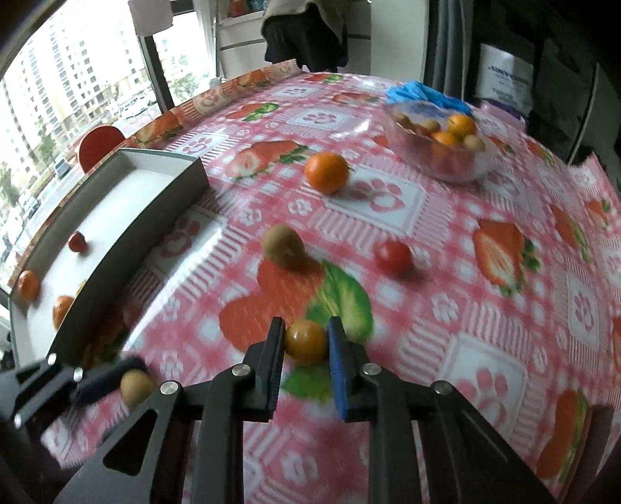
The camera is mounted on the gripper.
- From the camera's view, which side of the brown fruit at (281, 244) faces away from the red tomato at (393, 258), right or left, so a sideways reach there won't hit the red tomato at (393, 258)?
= left
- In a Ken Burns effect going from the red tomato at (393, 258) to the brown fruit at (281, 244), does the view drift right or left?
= left
